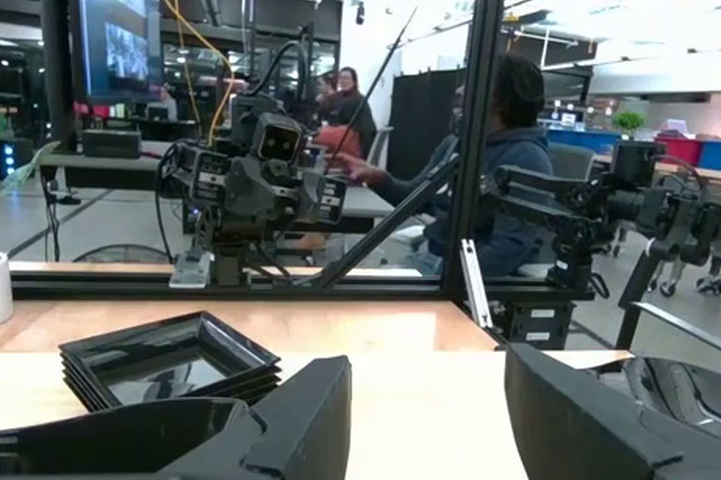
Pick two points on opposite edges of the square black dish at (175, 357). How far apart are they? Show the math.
Physical span ≈ 7.6 cm
Edges: (64, 365), (269, 352)
Apparent span = √((269 - 64)² + (365 - 352)²) = 205 px
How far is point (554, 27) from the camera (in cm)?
507.6
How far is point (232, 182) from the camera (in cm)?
56.1
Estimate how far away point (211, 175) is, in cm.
56.4
